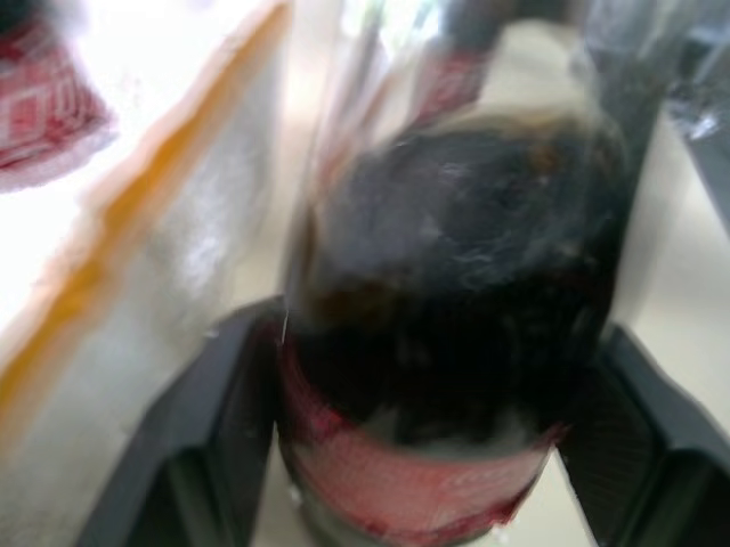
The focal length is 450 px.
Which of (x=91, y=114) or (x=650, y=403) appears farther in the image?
(x=91, y=114)

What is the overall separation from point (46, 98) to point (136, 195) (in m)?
0.032

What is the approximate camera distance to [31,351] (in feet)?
0.233

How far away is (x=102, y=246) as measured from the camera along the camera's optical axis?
89 mm

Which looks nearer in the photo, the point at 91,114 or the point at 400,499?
the point at 400,499

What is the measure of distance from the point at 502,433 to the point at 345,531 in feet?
0.117

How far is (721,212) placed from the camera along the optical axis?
27.2cm

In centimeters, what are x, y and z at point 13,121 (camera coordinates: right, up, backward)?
(-7.6, 3.3, -9.6)

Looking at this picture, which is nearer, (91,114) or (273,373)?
(273,373)

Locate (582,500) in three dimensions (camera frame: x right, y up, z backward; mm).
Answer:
(37, -38, -75)

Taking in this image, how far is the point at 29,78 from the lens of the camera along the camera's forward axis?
97 millimetres

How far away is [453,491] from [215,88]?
121mm

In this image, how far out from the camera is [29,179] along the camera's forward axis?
9.9cm

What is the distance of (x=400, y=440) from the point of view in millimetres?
61

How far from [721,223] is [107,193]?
12.58 inches

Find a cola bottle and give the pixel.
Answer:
(456, 296)

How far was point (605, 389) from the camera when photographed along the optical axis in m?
0.069

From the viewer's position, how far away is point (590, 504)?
7.3 centimetres
